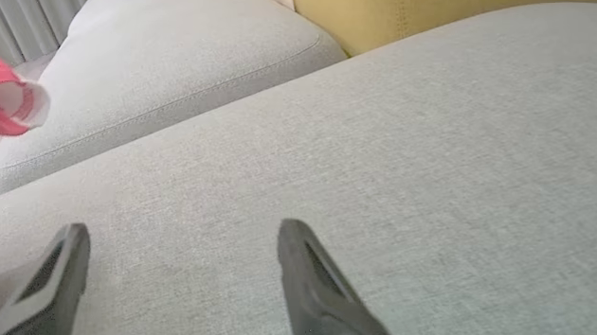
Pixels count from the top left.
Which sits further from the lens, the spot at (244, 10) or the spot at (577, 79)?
The spot at (244, 10).
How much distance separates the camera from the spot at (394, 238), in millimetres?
Roughly 235 mm.
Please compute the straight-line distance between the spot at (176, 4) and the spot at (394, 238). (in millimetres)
Roughly 982 mm.
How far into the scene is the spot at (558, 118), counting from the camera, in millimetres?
Roughly 298 mm.
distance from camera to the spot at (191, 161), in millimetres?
Roughly 344 mm.
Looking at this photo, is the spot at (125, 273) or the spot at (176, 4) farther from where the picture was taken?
The spot at (176, 4).
